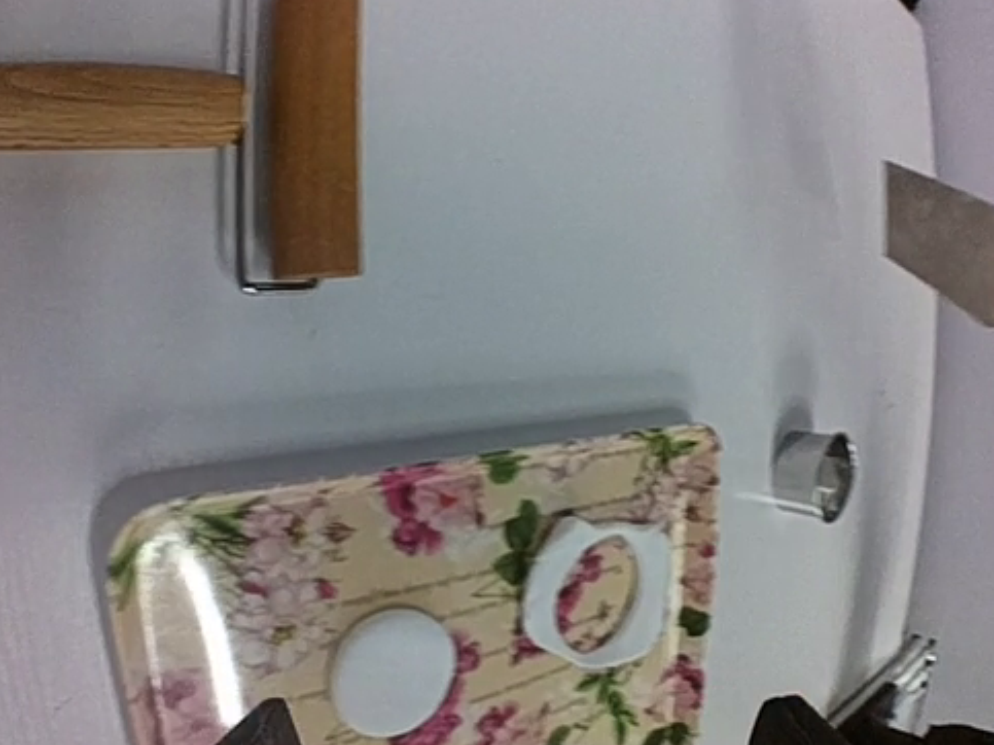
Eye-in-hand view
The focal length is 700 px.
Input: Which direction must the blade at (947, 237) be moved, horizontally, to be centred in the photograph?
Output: Left
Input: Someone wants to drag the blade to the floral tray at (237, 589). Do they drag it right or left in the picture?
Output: Left
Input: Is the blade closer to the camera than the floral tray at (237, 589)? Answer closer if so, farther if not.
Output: Farther
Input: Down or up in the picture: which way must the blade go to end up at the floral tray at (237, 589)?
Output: Down
